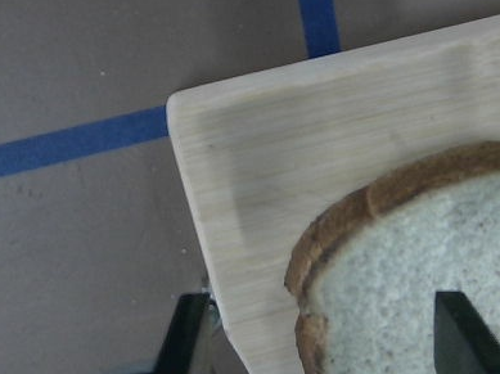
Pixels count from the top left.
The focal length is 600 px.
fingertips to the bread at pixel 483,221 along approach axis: 16 mm
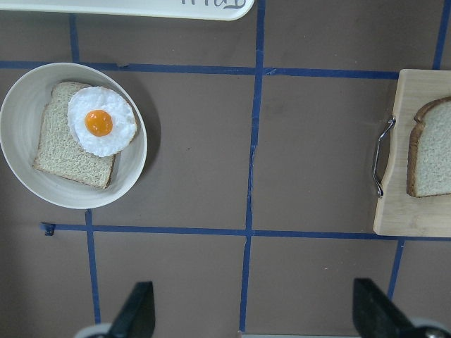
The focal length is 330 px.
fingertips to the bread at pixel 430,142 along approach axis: 284 mm
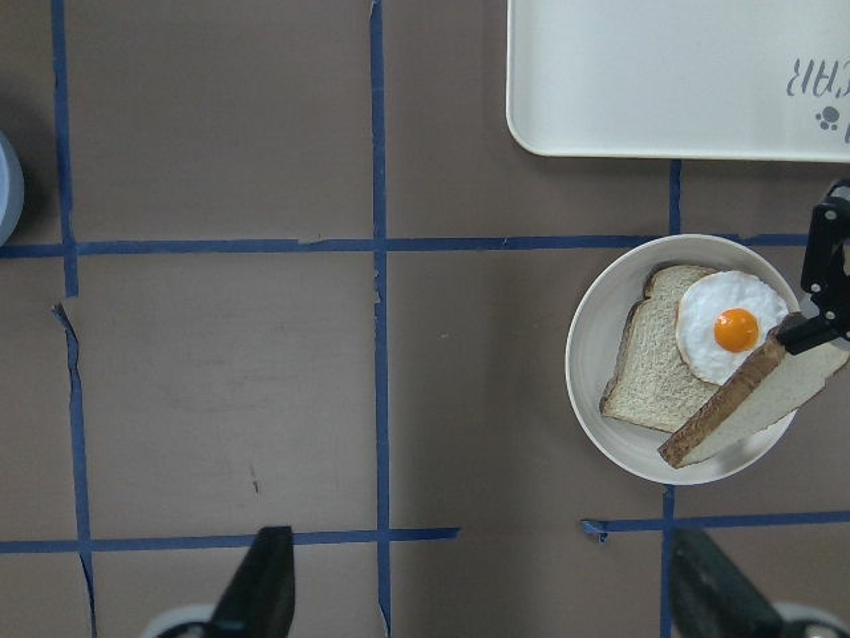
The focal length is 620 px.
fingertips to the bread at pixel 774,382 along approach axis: 236 mm
